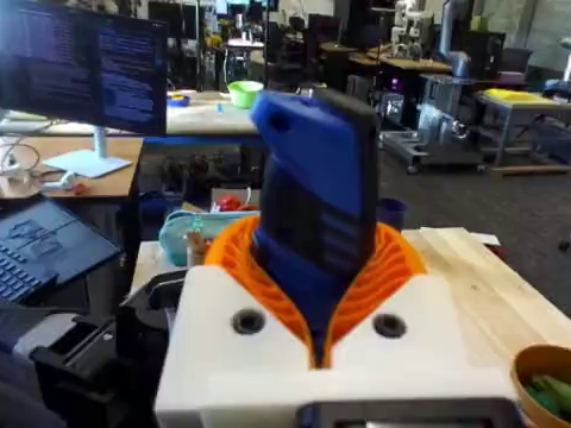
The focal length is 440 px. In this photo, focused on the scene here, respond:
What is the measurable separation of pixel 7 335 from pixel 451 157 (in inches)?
176.22

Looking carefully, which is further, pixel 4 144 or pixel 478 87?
pixel 478 87

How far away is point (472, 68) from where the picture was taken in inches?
185.88

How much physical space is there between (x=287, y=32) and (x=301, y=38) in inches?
7.75

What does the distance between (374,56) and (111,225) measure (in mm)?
4611

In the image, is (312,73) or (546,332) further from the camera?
(312,73)

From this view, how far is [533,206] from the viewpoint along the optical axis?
144.86 inches

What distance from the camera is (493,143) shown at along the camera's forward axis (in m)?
4.902

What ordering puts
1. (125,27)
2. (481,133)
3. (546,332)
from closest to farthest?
(546,332)
(125,27)
(481,133)

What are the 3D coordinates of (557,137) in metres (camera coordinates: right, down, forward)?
(3.052, -0.862, 4.731)

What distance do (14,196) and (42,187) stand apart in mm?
87

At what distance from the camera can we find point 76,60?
1.387 m

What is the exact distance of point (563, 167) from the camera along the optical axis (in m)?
4.501

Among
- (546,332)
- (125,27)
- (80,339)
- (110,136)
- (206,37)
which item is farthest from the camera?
(206,37)

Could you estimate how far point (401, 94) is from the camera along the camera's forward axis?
5216 millimetres

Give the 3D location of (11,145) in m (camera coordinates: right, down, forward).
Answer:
(-1.016, -0.255, 1.657)

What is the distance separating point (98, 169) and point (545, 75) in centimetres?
536.9

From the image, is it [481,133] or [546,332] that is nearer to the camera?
[546,332]

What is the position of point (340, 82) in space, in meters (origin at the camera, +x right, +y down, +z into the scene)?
(0.707, -1.675, 5.484)

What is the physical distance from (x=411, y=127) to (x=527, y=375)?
16.761 feet

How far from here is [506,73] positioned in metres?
4.815

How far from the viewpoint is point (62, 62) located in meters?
1.396

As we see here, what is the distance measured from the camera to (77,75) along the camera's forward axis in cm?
140.9
